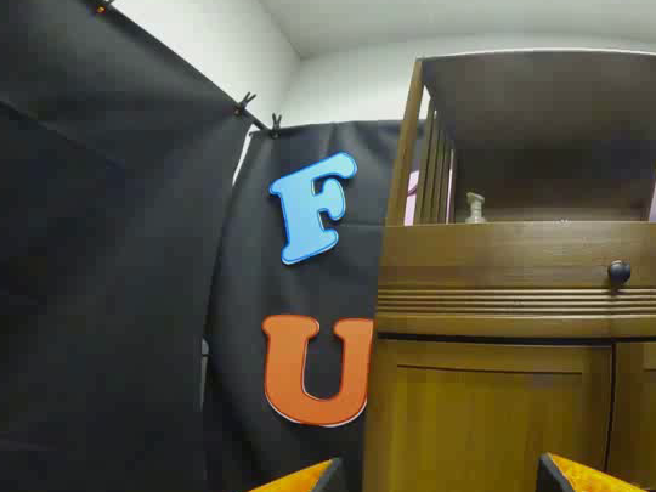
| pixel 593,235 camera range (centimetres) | 34.2 |
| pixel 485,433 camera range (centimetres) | 32.4 |
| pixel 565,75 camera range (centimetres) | 55.7 |
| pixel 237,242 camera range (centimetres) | 99.5 |
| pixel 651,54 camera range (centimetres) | 43.7 |
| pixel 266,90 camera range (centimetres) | 194.9 |
